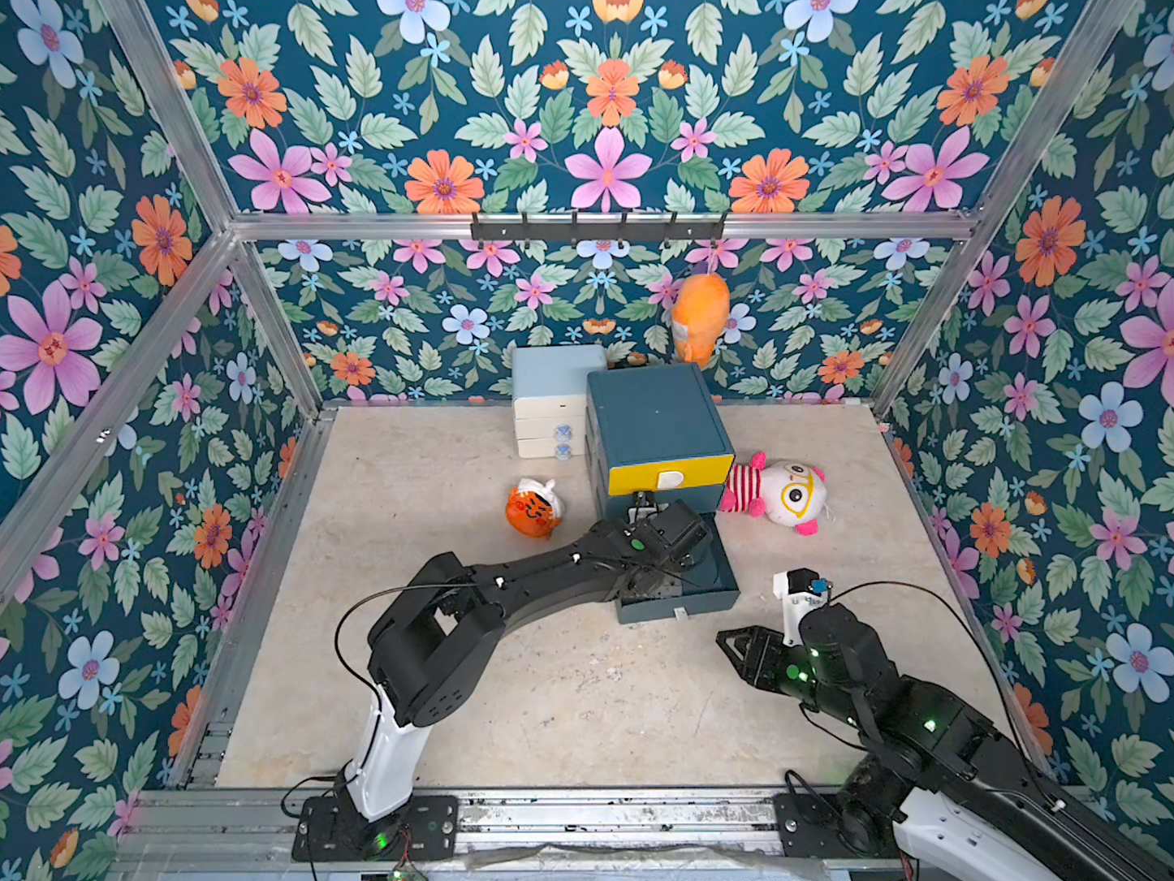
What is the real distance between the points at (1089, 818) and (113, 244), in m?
1.16
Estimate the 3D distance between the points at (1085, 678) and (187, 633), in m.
1.26
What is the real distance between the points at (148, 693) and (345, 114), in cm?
84.0
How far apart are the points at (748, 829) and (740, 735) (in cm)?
11.2
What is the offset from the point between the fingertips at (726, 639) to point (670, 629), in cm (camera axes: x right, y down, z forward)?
-4.7, 3.0, 14.7
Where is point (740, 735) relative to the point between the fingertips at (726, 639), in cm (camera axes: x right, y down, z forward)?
3.3, 14.9, 5.1
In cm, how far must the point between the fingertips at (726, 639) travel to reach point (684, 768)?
18.9
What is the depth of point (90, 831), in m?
0.71
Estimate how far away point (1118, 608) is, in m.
0.75
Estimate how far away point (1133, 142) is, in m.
0.71
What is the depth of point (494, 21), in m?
0.75
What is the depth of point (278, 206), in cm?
94.0
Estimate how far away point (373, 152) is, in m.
0.87
